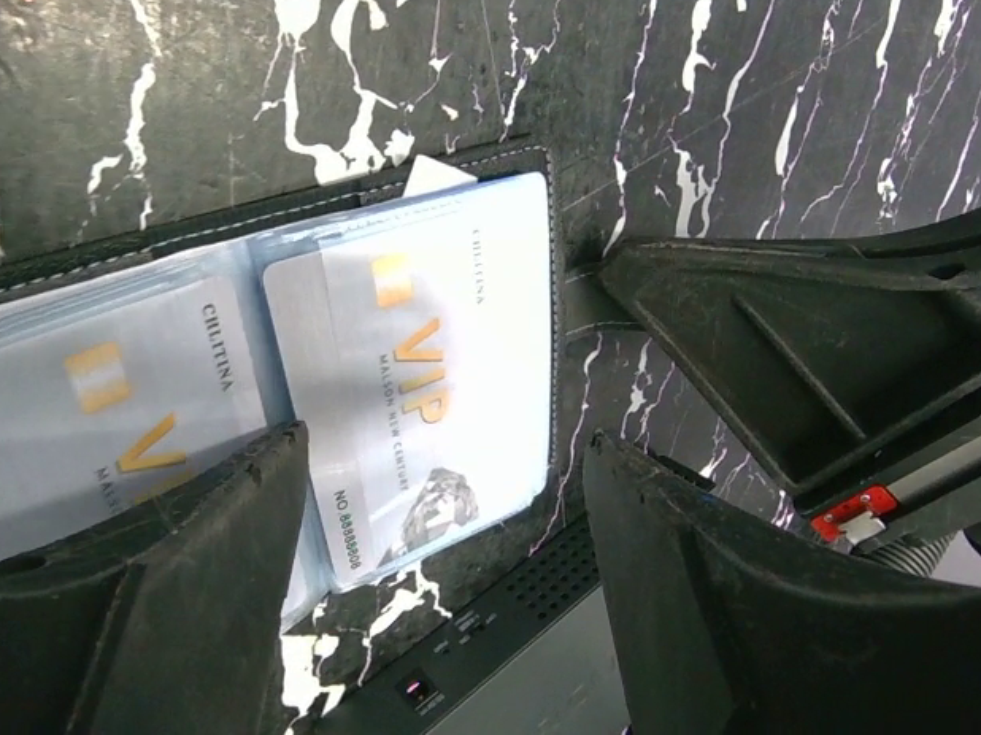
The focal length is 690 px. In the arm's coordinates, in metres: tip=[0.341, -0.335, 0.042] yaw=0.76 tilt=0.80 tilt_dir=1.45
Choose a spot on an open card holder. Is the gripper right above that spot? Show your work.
Open card holder: at (30, 283)
Going straight down, the gripper lands at: (400, 415)
Offset right in the image ≈ -0.067 m
Offset up in the image ≈ 0.041 m
Image right, in the arm's axes = (cos(yaw), sin(yaw)) = (cos(0.76), sin(0.76)) = (0.725, 0.689)
Image up, in the arm's axes = (-sin(yaw), cos(yaw)) = (-0.689, 0.725)
Move = offset right × image right + offset up × image up = -0.067 × (0.725, 0.689) + 0.041 × (-0.689, 0.725) = (-0.077, -0.016) m
Goal = tip + move = (0.341, -0.335) + (-0.077, -0.016) = (0.264, -0.351) m
Distance to move = √((-0.077)² + (-0.016)²) = 0.079 m
Lined up (within 0.02 m)? 0.079 ≥ 0.02, so no
